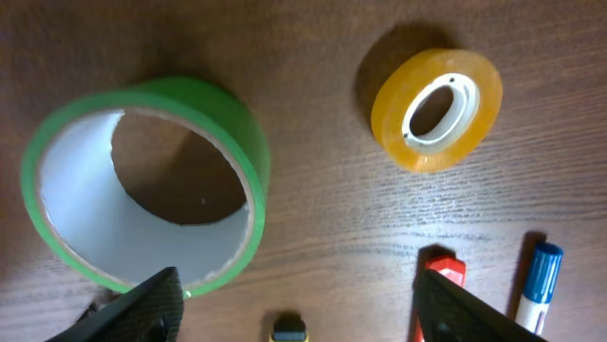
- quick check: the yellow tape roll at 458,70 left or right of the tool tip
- right
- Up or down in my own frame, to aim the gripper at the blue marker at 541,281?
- down
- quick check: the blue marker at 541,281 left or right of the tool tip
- right
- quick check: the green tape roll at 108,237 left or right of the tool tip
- left
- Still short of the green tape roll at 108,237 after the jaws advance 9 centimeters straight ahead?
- no
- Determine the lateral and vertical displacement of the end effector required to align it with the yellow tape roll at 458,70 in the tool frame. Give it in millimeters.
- right: 68 millimeters; up: 55 millimeters
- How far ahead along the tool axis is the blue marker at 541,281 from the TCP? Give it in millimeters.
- roughly 75 millimeters
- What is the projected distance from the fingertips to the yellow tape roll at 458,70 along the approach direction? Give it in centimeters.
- roughly 6.7 centimeters
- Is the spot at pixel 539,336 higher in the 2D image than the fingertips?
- no
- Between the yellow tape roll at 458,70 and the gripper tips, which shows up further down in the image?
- the gripper tips
